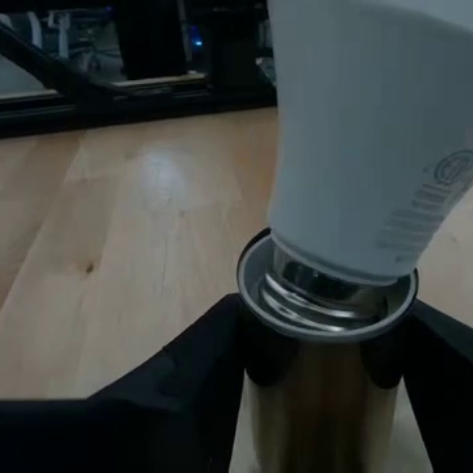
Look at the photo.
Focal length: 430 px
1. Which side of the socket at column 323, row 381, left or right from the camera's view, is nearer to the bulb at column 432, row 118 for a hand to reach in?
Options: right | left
right
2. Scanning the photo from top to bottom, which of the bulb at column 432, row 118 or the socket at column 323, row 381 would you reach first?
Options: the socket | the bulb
the bulb
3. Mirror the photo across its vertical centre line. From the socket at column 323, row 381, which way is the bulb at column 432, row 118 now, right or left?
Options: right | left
left
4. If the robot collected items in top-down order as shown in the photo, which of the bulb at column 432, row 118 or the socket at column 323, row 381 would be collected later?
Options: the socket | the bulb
the socket
